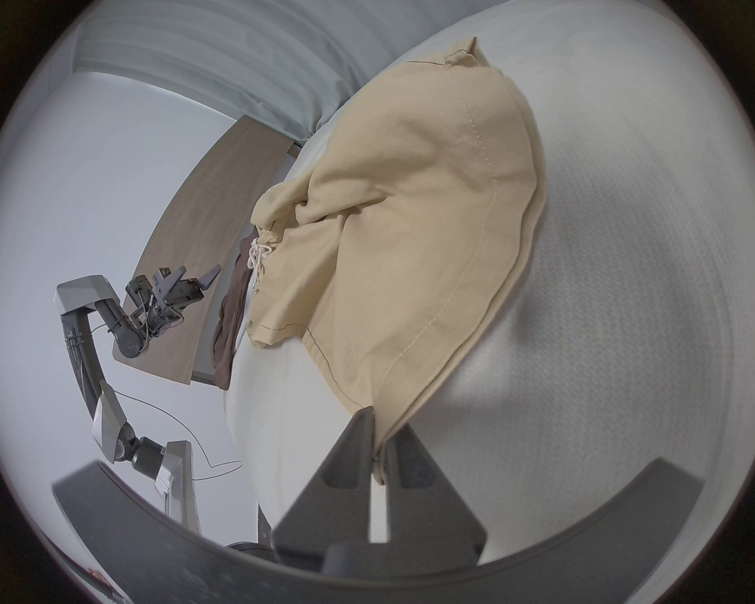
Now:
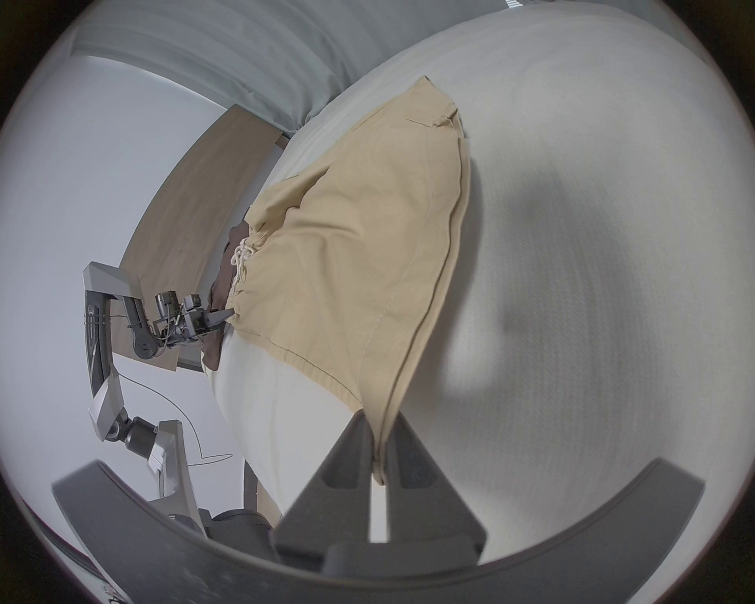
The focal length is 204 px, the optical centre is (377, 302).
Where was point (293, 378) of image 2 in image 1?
[301, 427]
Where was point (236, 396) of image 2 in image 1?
[243, 425]
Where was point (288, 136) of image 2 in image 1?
[300, 144]
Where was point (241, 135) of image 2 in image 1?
[252, 146]
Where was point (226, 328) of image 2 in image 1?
[236, 345]
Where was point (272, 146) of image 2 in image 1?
[284, 155]
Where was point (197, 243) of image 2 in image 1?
[211, 255]
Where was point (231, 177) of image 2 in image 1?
[244, 188]
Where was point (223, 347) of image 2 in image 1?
[233, 366]
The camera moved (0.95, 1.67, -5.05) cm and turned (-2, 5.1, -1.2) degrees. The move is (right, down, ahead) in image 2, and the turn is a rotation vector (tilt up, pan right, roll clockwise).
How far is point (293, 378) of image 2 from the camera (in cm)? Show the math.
Same point in image 1: (301, 427)
Lens distortion: too large to triangulate
Depth ≈ 18.9 cm
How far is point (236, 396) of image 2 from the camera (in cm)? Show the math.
Same point in image 1: (243, 425)
Lens distortion: too large to triangulate
Depth ≈ 29.2 cm
